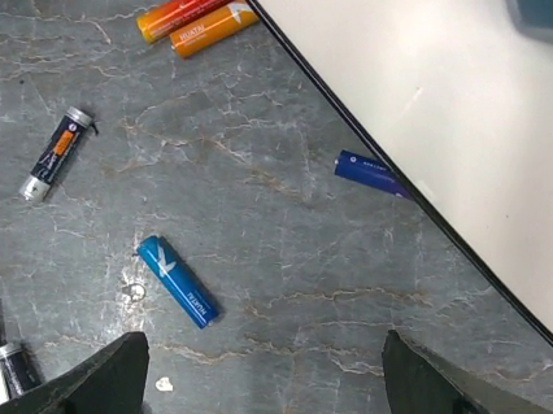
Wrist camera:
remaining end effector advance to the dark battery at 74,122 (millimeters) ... 101
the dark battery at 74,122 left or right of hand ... left
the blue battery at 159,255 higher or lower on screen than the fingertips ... higher
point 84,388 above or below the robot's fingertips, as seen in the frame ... below
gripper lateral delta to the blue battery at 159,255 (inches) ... 1.6 left
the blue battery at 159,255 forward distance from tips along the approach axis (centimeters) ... 5.8
